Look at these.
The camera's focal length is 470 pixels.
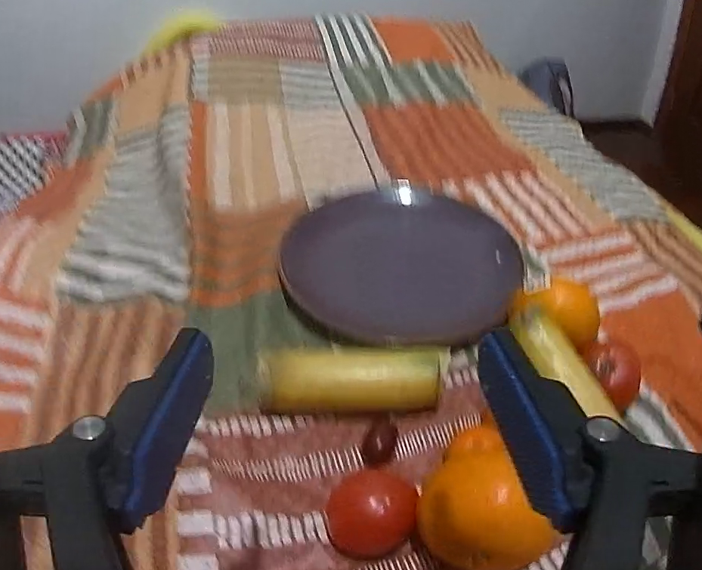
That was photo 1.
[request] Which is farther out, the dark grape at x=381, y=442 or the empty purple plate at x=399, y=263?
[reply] The empty purple plate
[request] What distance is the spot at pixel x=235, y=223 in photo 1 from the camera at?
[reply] 42.8cm
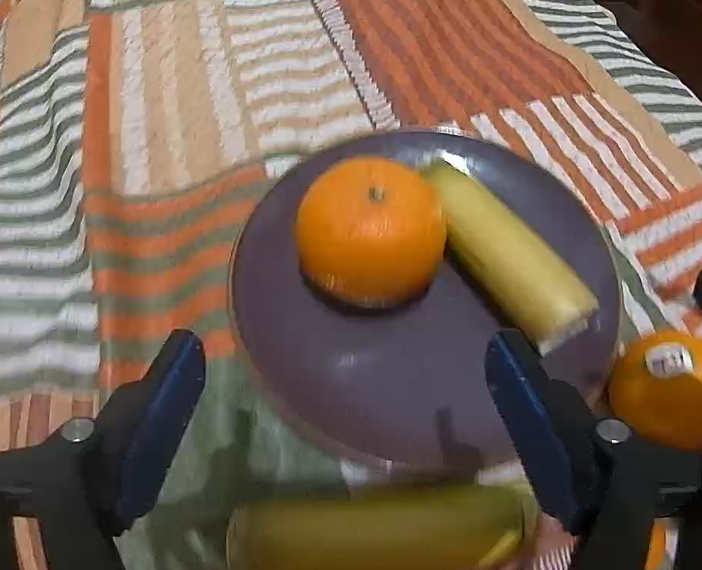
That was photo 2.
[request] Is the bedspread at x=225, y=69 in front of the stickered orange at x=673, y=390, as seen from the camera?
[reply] No
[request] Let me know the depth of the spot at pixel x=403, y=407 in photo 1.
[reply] 27.5cm
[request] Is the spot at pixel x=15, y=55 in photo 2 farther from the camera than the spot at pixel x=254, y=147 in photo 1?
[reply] No
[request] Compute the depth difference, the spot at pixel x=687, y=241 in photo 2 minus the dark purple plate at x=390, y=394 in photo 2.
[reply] 4.2cm
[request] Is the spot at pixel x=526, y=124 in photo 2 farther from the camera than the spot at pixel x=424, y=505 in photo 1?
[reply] Yes
